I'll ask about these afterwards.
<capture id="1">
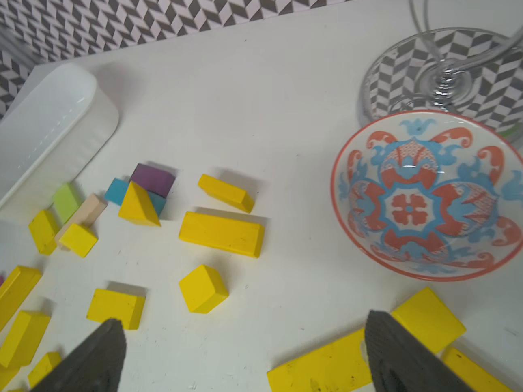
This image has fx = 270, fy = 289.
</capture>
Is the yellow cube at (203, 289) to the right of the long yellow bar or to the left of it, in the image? left
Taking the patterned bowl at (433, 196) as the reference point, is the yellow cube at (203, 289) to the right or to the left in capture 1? left
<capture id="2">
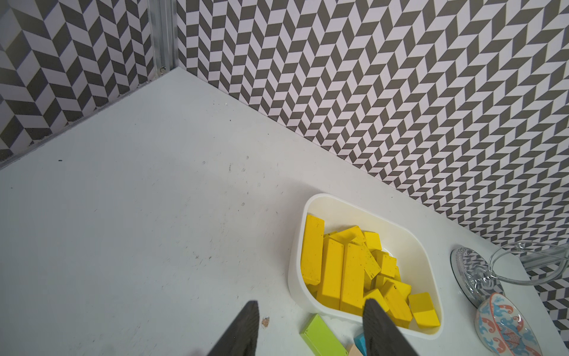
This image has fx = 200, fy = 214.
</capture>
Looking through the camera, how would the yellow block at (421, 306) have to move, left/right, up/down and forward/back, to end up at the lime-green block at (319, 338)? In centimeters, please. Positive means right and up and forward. (-15.8, -1.6, -4.2)
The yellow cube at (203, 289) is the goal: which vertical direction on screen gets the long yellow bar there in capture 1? up
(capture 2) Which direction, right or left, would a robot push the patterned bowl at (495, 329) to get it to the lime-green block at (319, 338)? left
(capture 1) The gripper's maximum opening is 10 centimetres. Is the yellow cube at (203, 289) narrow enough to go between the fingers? Yes
